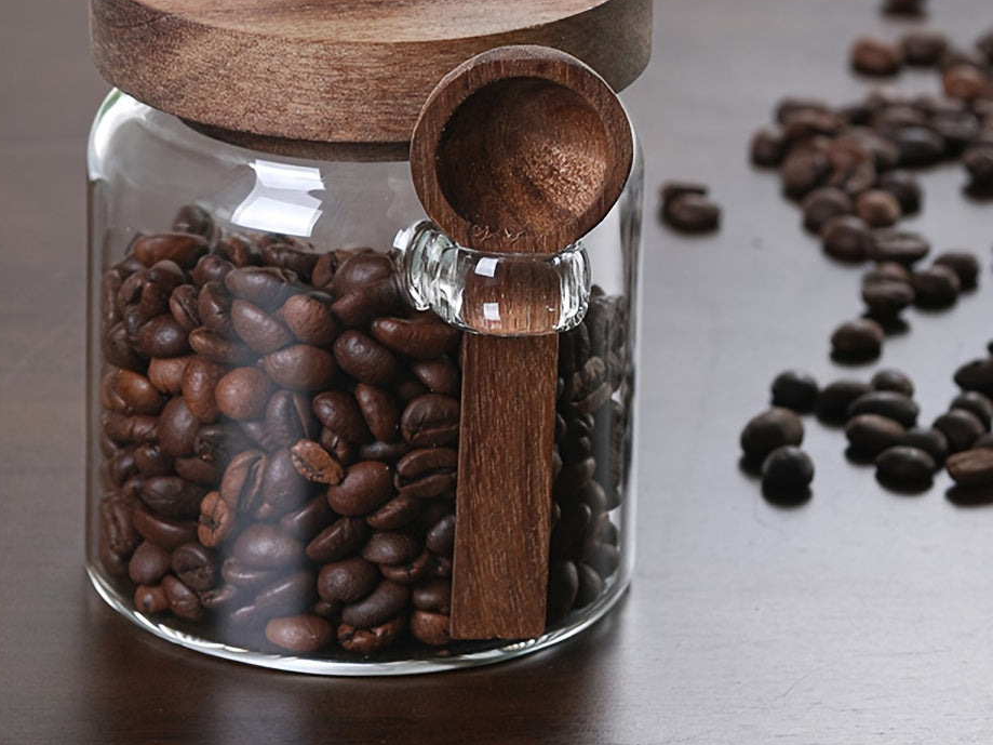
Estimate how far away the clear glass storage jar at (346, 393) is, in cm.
60.7
